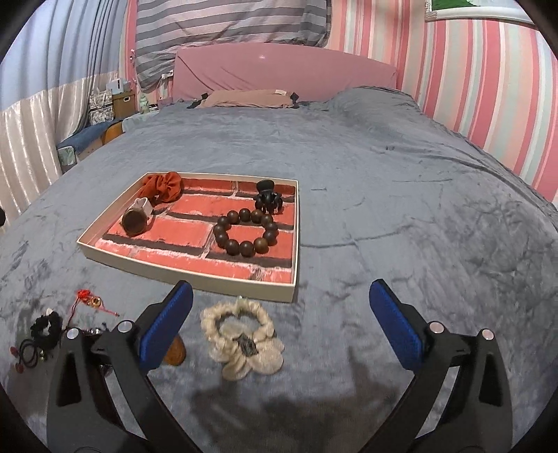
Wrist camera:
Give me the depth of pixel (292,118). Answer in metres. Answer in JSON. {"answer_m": 1.030}
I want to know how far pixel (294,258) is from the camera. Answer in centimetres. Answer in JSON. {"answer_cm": 25.6}
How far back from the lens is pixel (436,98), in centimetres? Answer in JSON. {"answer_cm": 103.0}
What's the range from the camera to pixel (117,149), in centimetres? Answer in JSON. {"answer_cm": 63.0}
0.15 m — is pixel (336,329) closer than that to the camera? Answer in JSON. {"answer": false}
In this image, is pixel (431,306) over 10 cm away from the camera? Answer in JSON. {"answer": true}
